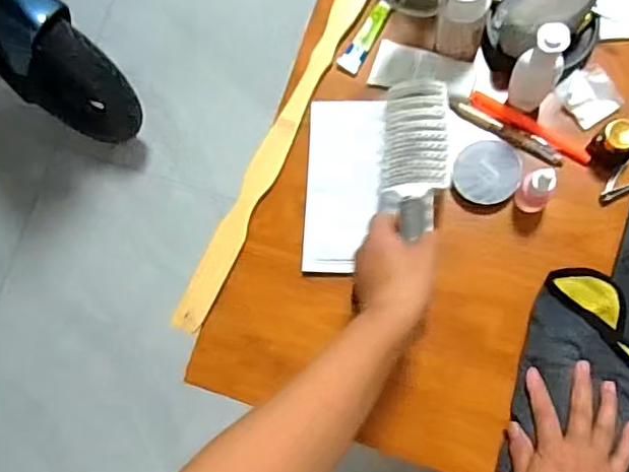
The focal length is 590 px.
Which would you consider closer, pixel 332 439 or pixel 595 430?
pixel 332 439

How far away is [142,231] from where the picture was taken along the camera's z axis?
1465 mm

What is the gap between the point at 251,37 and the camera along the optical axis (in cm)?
149.0

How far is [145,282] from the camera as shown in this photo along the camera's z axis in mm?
1479

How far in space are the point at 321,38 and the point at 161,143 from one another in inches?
33.89

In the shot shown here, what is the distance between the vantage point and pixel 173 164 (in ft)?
4.865

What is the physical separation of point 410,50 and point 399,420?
0.396m

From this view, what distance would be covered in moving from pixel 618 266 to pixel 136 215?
1.148 m

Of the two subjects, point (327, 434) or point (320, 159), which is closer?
point (327, 434)

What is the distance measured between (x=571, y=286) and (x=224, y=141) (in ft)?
3.623

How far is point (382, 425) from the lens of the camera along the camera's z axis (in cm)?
56.5

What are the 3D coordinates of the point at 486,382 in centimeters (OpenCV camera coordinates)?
(17.4, 14.8, 57.1)

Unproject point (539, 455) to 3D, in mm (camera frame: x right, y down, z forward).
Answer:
(208, 203, 515)

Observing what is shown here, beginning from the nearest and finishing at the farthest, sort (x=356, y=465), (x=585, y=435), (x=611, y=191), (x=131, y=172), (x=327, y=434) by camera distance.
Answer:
(x=327, y=434) < (x=585, y=435) < (x=611, y=191) < (x=356, y=465) < (x=131, y=172)

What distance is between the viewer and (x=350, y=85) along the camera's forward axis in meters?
0.665

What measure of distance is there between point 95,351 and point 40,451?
10.10 inches

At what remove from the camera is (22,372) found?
54.78 inches

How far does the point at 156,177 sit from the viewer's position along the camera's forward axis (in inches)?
57.62

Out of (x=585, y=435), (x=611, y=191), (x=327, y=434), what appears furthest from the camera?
(x=611, y=191)

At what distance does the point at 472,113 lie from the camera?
2.065 feet

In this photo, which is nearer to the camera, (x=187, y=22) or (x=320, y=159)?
(x=320, y=159)

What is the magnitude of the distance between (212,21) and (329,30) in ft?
2.883

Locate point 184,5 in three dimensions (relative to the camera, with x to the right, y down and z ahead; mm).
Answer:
(-306, -546, 1480)
